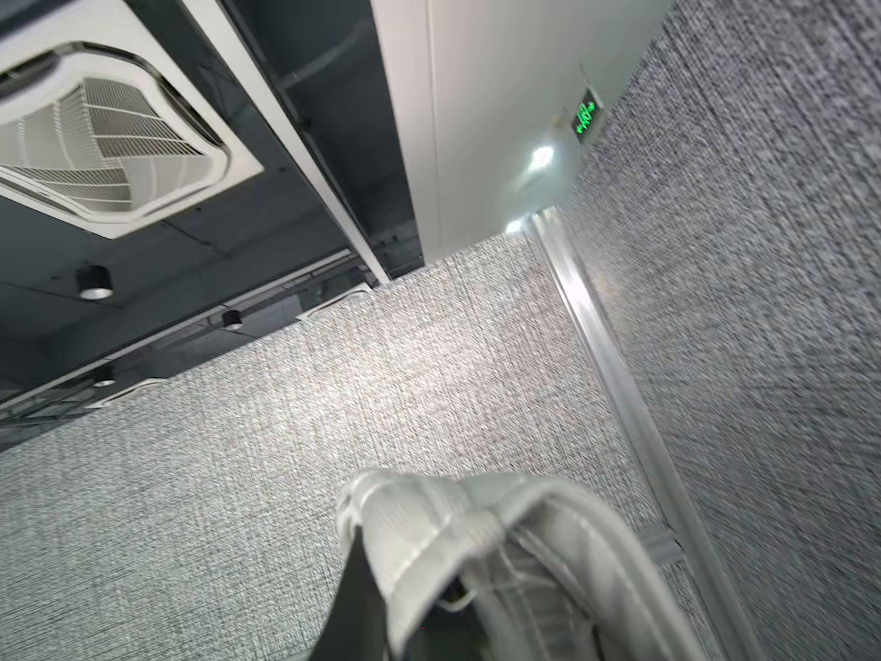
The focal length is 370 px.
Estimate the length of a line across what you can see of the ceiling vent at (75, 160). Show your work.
Physical size ≈ 98.8 cm
Opposite edges: (11, 35), (115, 237)
Apparent size = √((115 − 11)² + (237 − 35)²) = 227 px
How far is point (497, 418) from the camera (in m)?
0.577
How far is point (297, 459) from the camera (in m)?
0.617
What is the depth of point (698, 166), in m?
0.293
